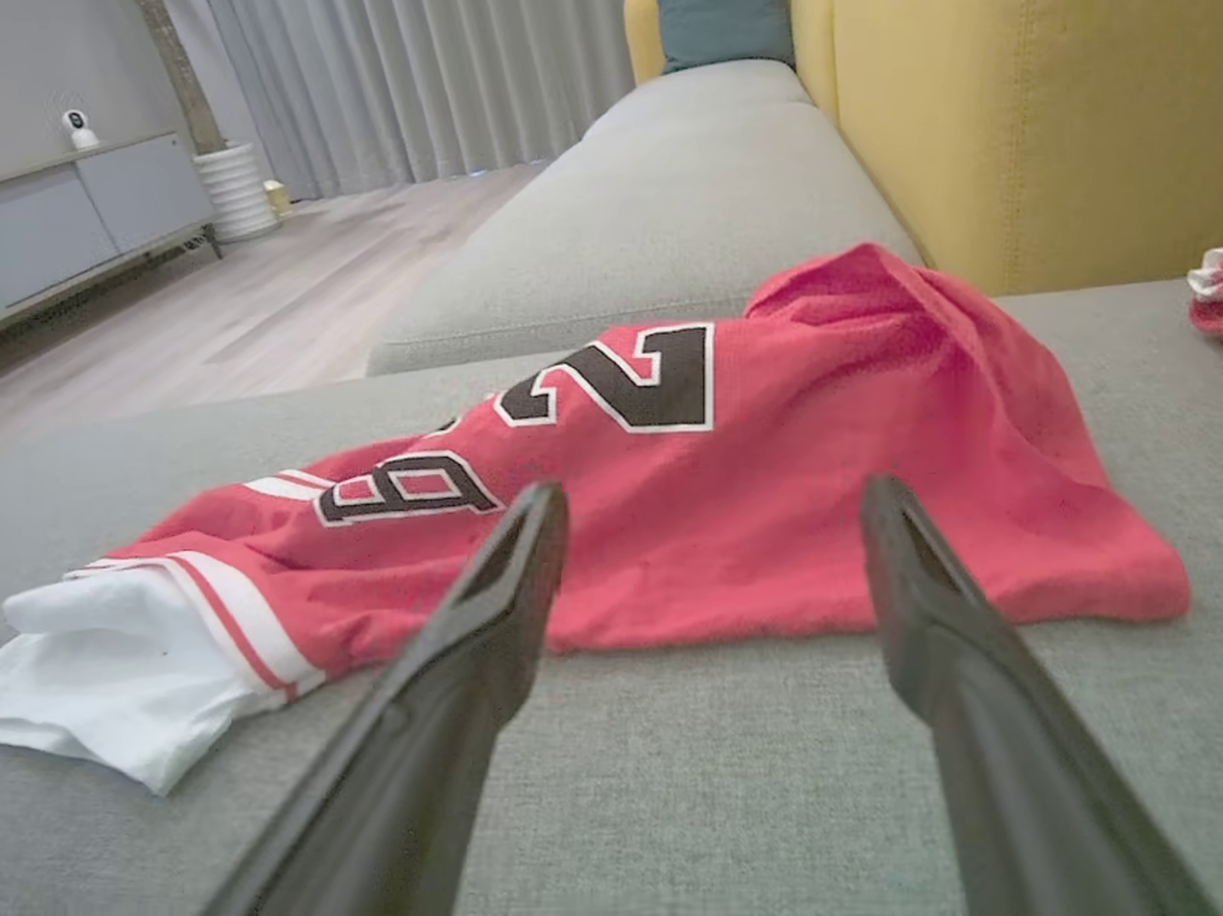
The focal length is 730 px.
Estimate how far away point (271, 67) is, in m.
3.56
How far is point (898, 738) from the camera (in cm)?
20.1
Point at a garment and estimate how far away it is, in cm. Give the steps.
Position in the image: (712, 427)
Edges: (5, 605), (1081, 420)
Apparent size = √((1081 − 5)² + (605 − 420)²) = 1092 px
True size ≈ 41.5 cm
Depth = focal length × true size ÷ apparent size = 730 × 41.5 ÷ 1092 = 27.7 cm
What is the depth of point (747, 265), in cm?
66.9
